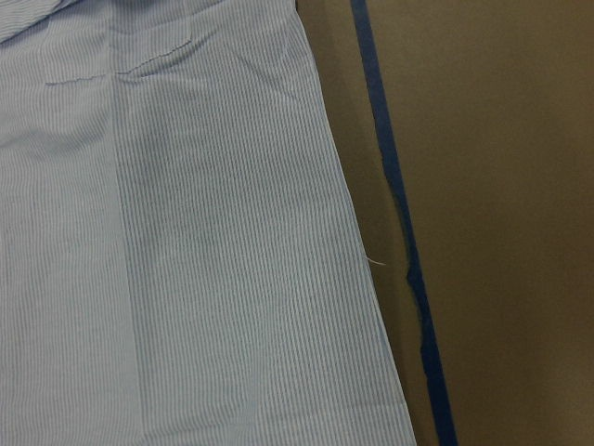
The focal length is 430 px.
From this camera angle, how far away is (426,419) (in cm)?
23.7

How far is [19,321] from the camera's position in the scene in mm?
295

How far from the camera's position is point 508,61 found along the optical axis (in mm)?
261

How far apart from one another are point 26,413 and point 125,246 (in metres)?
0.128

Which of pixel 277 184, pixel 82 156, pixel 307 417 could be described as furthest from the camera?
pixel 82 156

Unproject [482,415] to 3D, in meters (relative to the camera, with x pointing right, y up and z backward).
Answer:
(0.100, -0.105, -0.232)

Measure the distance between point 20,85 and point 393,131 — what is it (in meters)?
0.279

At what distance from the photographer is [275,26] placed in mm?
290

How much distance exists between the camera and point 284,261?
26.0cm

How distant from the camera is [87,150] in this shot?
30.3 cm

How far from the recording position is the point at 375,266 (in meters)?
0.256

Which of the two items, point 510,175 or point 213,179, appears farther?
point 213,179

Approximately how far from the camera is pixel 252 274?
0.266 metres

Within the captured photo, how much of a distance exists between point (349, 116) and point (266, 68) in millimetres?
66

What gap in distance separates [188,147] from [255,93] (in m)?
0.058

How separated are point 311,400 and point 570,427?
137 millimetres

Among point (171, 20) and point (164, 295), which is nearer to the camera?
point (164, 295)

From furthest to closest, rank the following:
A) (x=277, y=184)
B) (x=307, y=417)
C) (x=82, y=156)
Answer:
(x=82, y=156)
(x=277, y=184)
(x=307, y=417)

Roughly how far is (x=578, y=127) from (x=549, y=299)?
0.330 ft

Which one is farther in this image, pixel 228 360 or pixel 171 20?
pixel 171 20

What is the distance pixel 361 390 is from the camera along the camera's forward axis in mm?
242

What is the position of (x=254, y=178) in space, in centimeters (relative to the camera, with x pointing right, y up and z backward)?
(-2.8, 2.7, -27.5)

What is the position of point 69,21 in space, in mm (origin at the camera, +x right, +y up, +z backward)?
(-173, 151, -323)
